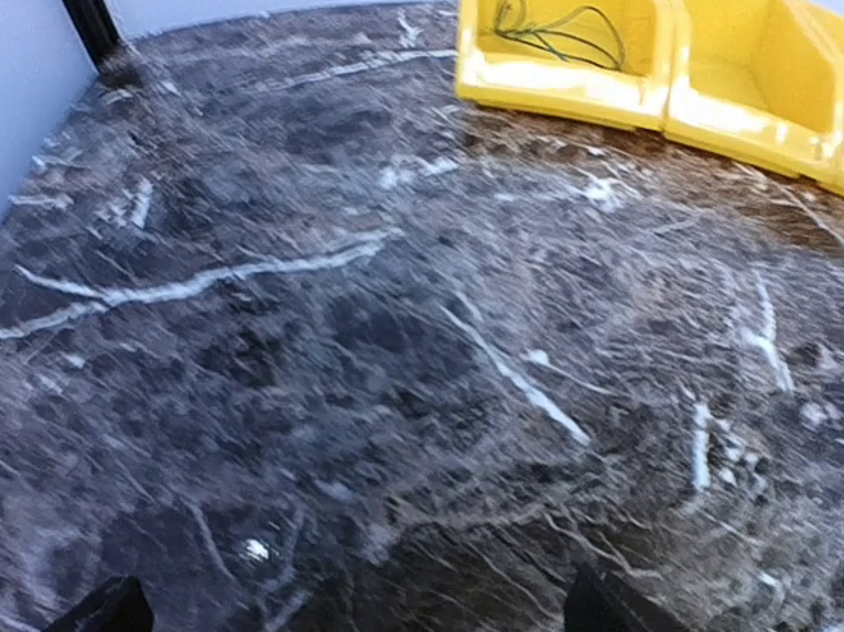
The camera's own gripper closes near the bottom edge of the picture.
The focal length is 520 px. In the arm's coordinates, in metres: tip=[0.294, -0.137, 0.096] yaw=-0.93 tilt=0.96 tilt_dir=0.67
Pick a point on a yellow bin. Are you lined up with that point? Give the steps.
Yellow bin: pixel (561, 41)
Going straight down, the gripper lands at: (370, 613)
Offset right in the image ≈ 0.157 m
Offset up in the image ≈ 0.351 m
Image right, in the arm's axes = (cos(yaw), sin(yaw)) = (cos(-0.93), sin(-0.93)) = (0.598, -0.802)
Image up, in the arm's axes = (-sin(yaw), cos(yaw)) = (0.802, 0.598)
Move = offset right * image right + offset up * image up = 0.157 * (0.598, -0.802) + 0.351 * (0.802, 0.598) = (0.375, 0.084) m
Target = tip + move = (0.294, -0.137) + (0.375, 0.084) = (0.669, -0.053) m
Length of the move = sqrt(0.375^2 + 0.084^2) = 0.384 m
Lined up (within 0.02 m)? 0.384 >= 0.02, so no
